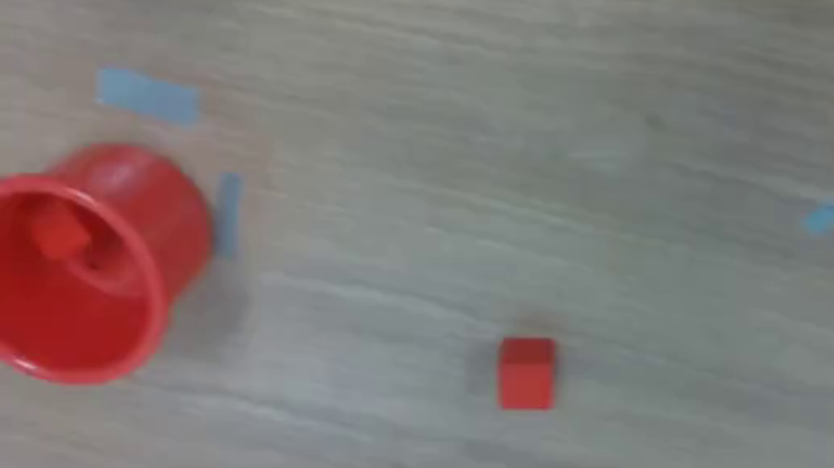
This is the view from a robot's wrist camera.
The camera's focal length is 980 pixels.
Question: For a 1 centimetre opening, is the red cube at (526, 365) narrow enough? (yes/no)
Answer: no

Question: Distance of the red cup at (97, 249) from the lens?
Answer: ~47 centimetres

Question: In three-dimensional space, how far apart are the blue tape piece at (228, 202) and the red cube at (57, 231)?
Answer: ~7 centimetres

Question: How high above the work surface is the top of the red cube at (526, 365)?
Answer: ~3 centimetres

